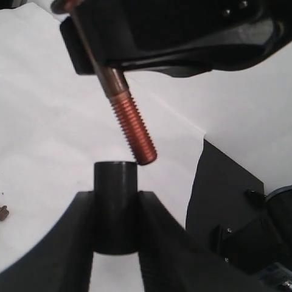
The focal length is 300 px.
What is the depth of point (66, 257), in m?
0.072
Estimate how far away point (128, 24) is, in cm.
9.3
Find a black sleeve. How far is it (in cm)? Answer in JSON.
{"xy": [114, 183], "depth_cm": 10.9}
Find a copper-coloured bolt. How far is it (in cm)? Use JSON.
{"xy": [130, 125], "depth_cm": 9.7}
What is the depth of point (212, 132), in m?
0.755
